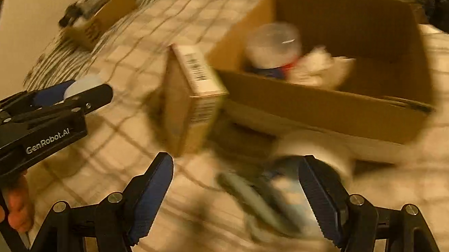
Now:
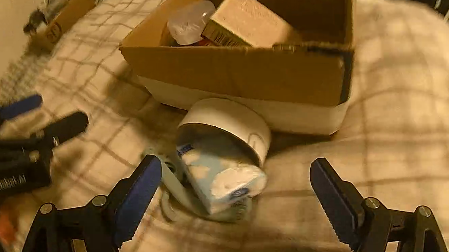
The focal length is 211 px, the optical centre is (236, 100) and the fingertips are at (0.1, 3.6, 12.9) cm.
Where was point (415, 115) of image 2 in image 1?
out of view
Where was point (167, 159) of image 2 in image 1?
[251, 182]
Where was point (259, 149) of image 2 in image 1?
[344, 176]
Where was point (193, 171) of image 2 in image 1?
[287, 196]
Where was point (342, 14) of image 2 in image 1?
[406, 49]
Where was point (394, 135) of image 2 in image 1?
[439, 164]
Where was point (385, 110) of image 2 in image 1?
[434, 143]
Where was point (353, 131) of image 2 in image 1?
[413, 160]
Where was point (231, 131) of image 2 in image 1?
[324, 161]
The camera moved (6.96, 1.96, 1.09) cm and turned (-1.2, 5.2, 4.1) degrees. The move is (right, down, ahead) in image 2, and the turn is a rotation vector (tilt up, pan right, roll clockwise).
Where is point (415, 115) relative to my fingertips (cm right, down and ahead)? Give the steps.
Match in image 1: out of view, so can't triangulate
Depth by eye ≈ 14.4 cm
Right of the camera ≈ 16.8 cm
Down from the camera ≈ 1.4 cm
Offset = (right, down, depth) - fingertips = (16.8, 1.4, 14.4) - (0.1, 3.6, 12.9) = (16.7, -2.2, 1.5) cm
Between the fingers? no
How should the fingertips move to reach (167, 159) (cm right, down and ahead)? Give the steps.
Match in image 1: (251, 182)
Lens distortion: too large to triangulate
Depth by eye ≈ 19.9 cm
Right of the camera ≈ -6.9 cm
Down from the camera ≈ 6.0 cm
Offset = (right, down, depth) - fingertips = (-6.9, 6.0, 19.9) - (0.1, 3.6, 12.9) = (-7.0, 2.4, 7.0) cm
Between the fingers? no
